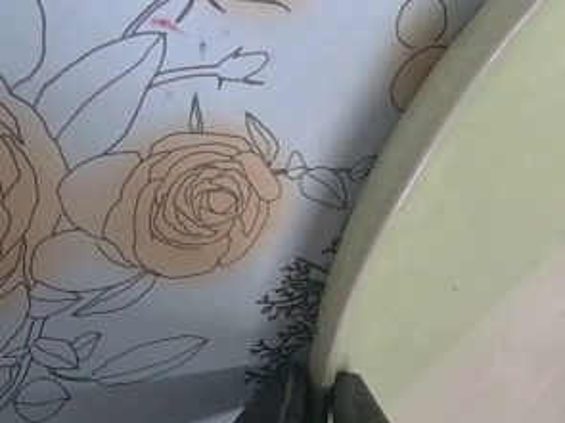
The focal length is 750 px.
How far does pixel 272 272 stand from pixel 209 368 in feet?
0.073

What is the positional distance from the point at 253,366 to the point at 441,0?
0.239ft

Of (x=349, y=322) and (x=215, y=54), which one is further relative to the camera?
(x=349, y=322)

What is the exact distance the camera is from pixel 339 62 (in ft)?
0.379

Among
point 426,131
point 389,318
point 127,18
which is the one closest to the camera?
point 127,18

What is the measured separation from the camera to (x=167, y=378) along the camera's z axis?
134mm

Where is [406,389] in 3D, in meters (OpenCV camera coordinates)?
(0.027, 0.039, 0.160)

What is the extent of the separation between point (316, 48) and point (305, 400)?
6.8cm

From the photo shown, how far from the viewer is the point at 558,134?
137mm

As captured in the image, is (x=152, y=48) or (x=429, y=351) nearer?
(x=152, y=48)

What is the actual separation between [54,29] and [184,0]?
0.017 meters

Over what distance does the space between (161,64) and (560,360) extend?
13.0 centimetres

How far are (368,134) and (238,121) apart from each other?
24 mm

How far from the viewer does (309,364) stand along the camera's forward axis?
0.469 feet

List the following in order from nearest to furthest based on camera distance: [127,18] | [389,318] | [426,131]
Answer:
[127,18]
[426,131]
[389,318]

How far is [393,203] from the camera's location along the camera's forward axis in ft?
0.402

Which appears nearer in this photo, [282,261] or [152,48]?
[152,48]

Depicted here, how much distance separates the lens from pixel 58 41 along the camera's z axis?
96 mm

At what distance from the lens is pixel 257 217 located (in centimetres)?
12.4

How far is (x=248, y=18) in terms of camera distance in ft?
0.346

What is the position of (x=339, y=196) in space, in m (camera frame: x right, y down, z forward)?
(0.010, -0.002, 0.130)

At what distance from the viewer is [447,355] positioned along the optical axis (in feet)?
0.524

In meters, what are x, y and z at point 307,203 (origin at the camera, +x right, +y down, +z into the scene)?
(0.004, -0.001, 0.127)
